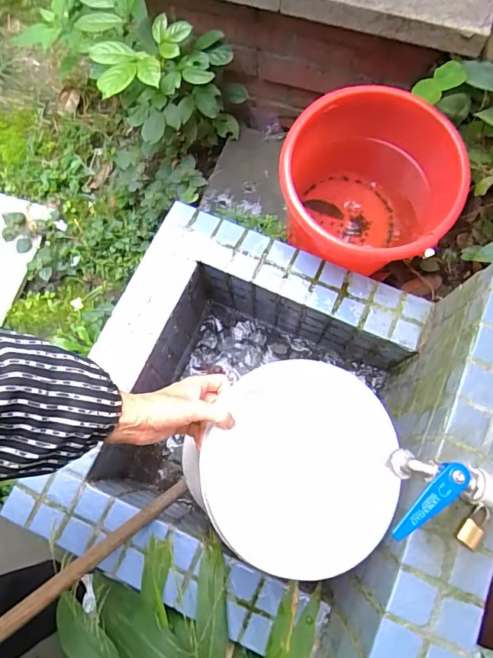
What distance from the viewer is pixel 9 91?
1.22m

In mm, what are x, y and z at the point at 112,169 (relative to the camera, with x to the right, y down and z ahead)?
(-354, -421, 1142)

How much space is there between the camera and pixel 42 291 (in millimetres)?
1091

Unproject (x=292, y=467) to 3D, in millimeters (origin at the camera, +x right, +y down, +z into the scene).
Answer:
(55, 164, 511)

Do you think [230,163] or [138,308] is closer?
[138,308]

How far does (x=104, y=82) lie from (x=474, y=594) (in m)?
0.90

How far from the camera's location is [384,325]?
731mm

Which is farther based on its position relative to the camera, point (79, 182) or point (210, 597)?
point (79, 182)

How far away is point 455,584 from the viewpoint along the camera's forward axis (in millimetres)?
454

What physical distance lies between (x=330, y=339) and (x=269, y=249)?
0.23 m

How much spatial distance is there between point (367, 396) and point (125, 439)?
29.1cm

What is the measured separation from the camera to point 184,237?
30.88 inches

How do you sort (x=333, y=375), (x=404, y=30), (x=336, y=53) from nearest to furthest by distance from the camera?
(x=333, y=375)
(x=404, y=30)
(x=336, y=53)

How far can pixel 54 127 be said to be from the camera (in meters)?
1.19

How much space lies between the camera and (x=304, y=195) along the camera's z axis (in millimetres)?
900

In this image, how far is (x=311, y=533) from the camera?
0.49 m

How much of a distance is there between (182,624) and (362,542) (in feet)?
1.05

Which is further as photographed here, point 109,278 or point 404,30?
point 109,278

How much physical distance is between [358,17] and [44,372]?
725 millimetres

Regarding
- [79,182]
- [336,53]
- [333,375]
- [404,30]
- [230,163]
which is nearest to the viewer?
[333,375]

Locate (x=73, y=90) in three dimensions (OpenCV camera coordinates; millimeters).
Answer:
(-489, -675, 1223)

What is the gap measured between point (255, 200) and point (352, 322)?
39.7cm

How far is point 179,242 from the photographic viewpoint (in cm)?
78.3
